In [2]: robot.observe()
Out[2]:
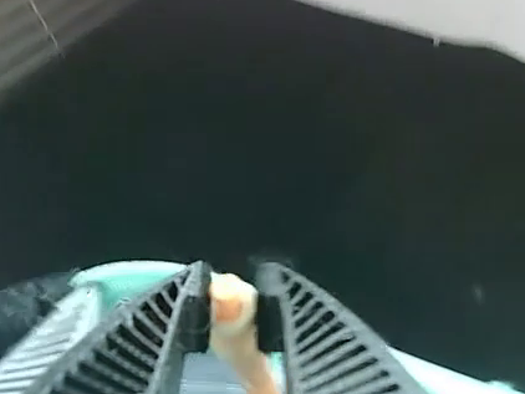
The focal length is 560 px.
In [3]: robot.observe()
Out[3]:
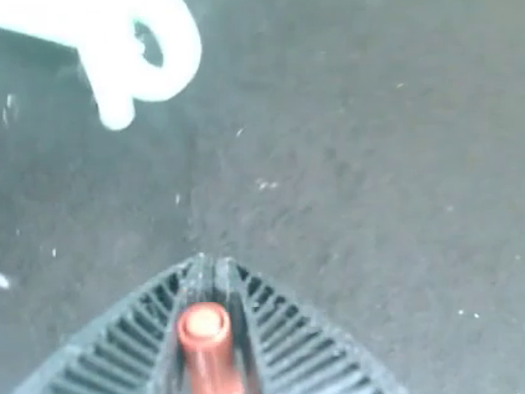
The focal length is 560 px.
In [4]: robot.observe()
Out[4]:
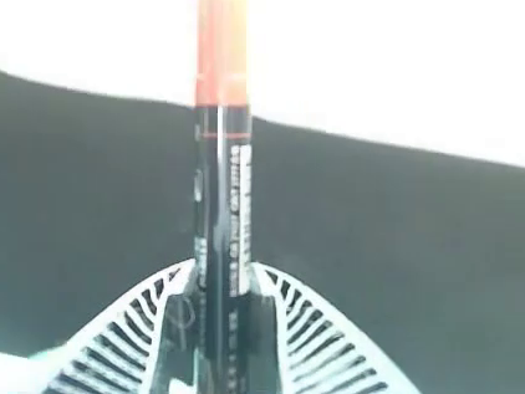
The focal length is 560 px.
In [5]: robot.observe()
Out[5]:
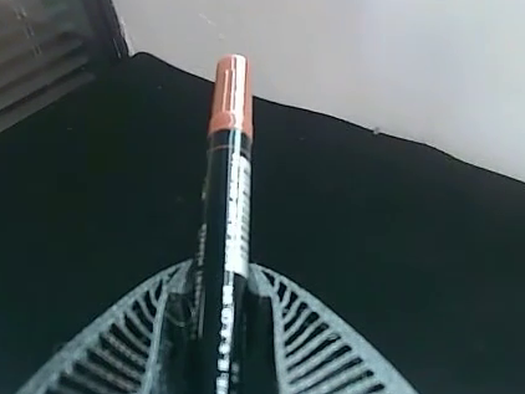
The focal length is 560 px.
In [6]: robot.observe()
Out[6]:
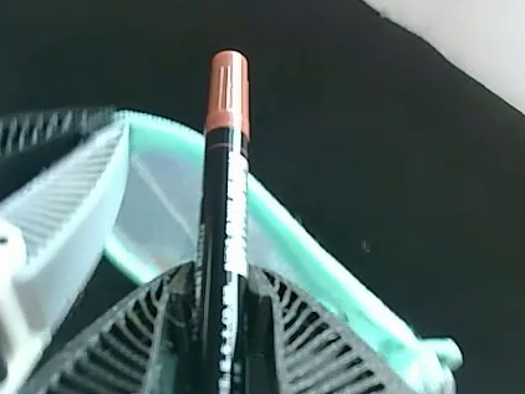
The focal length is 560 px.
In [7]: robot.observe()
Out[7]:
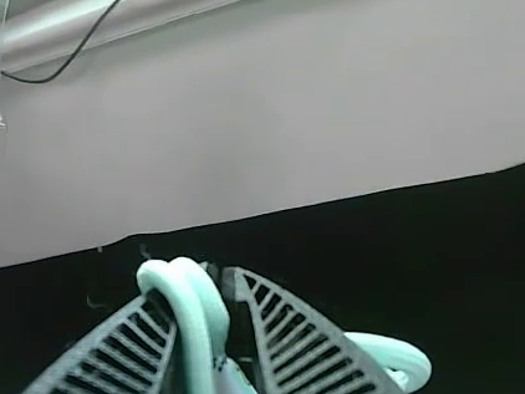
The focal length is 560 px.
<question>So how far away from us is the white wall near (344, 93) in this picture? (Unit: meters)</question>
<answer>0.456 m</answer>
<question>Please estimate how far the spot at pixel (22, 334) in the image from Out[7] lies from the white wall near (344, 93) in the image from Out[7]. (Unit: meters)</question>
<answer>0.420 m</answer>
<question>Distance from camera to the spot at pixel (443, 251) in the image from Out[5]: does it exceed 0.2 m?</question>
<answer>Yes</answer>
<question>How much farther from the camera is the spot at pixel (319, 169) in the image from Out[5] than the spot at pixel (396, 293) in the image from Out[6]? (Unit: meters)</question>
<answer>0.088 m</answer>
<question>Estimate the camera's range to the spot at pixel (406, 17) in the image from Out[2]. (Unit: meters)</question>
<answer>0.505 m</answer>
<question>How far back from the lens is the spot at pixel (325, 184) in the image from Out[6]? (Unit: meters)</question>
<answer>0.427 m</answer>
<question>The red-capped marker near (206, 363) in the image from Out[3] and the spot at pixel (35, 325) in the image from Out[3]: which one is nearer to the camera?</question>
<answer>The red-capped marker near (206, 363) in the image from Out[3]</answer>
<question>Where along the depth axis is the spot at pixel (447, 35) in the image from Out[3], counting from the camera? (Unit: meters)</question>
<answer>0.247 m</answer>
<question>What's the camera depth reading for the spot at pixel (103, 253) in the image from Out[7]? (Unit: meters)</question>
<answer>0.638 m</answer>
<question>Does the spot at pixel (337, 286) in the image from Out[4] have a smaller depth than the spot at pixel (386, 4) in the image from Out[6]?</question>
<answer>Yes</answer>
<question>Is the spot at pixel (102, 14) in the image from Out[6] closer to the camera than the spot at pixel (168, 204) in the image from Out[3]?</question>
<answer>No</answer>
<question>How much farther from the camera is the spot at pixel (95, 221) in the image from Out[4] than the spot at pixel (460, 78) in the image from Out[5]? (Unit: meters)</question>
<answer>0.098 m</answer>
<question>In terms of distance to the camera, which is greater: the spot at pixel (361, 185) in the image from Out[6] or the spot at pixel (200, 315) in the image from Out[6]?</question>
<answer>The spot at pixel (361, 185) in the image from Out[6]</answer>
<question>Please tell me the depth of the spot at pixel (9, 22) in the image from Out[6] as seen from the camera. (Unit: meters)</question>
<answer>0.500 m</answer>
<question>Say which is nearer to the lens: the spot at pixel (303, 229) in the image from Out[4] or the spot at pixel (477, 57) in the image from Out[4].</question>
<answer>The spot at pixel (477, 57) in the image from Out[4]</answer>
